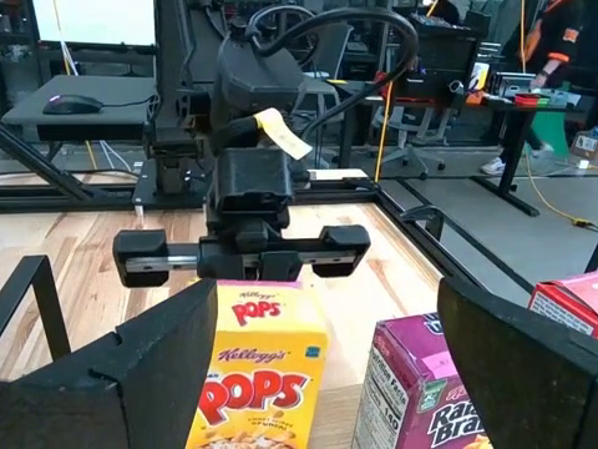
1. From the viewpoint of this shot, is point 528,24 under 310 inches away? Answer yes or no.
yes
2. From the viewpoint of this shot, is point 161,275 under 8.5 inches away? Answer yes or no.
no
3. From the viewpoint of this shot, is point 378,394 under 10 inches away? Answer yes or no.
yes
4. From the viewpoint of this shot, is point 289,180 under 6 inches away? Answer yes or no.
no
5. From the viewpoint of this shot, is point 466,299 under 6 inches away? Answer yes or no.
yes
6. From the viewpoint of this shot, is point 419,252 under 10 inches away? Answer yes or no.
no
